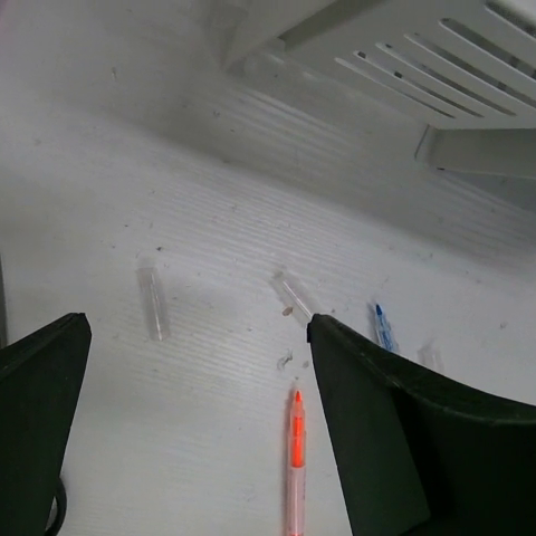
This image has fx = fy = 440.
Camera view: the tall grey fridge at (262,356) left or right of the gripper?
no tall grey fridge visible
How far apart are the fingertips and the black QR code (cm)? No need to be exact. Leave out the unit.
not in view
